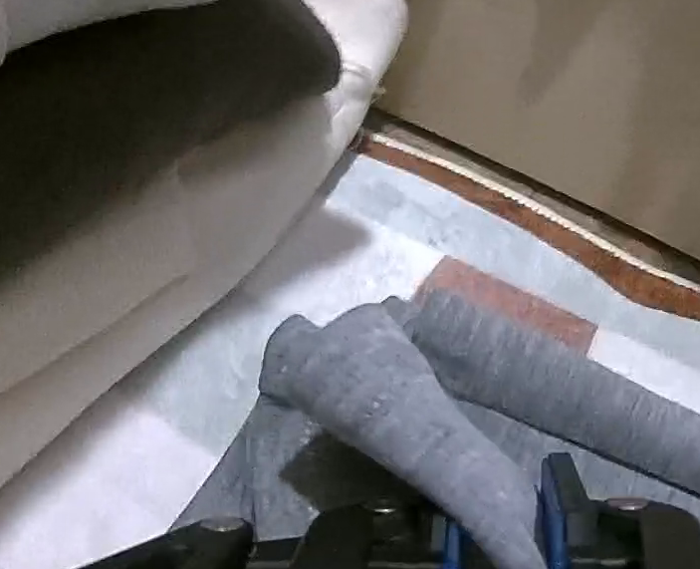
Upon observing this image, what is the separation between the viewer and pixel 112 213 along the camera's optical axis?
21.1 centimetres

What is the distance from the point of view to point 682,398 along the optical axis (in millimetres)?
257

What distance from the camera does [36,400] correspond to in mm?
209

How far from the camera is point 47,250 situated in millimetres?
193

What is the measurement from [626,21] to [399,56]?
4.68 inches

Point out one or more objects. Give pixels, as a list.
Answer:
- heather-grey knit garment (583, 409)

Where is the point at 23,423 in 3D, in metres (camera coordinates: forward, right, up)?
(0.207, -0.100, -0.040)

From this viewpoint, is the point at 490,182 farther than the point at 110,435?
Yes

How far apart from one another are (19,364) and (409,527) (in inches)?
5.42

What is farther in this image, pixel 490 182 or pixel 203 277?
pixel 490 182

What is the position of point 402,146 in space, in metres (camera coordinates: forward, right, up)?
(0.360, 0.025, 0.067)

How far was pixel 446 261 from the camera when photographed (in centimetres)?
30.2

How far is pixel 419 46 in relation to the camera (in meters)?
0.355

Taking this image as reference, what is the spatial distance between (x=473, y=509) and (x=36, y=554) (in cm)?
14.2

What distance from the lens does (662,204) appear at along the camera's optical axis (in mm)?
317

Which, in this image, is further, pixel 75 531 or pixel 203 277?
pixel 203 277

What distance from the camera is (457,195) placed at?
0.336 m

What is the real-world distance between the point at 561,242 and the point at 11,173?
0.231 metres
